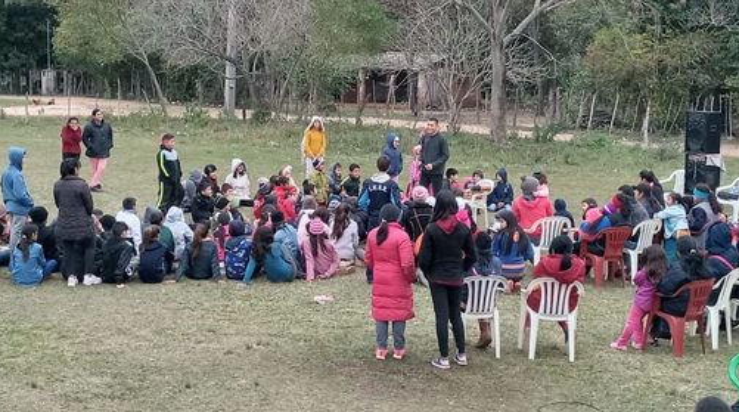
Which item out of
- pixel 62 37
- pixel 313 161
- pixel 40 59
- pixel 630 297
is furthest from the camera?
pixel 40 59

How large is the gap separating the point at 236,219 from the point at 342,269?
140cm

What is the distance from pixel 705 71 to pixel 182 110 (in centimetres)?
1873

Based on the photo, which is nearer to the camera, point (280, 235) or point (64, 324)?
point (64, 324)

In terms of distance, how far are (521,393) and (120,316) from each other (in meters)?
4.00

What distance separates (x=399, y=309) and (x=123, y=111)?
97.3ft

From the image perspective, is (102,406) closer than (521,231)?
Yes

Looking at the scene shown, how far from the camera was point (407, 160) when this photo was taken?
2211cm

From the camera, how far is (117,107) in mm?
39542

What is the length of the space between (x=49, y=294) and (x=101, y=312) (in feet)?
3.06

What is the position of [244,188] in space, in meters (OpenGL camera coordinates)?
(-1.96, 0.28, -15.27)

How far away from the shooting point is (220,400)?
282 inches

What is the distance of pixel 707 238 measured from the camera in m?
9.75

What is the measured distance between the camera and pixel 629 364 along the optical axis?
27.3 ft

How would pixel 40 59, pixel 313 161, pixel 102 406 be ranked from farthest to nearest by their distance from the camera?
pixel 40 59
pixel 313 161
pixel 102 406

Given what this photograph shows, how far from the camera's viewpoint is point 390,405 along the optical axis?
23.6 ft

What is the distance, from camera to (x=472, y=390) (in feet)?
24.9

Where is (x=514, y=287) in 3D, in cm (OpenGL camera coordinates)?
(157, -88, -1061)

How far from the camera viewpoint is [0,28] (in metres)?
47.1

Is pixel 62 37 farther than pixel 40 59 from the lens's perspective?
No

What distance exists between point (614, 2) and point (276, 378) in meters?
27.0

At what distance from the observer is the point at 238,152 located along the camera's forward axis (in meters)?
23.1

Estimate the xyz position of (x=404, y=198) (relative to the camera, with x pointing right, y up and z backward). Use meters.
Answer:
(0.49, 0.10, -13.61)
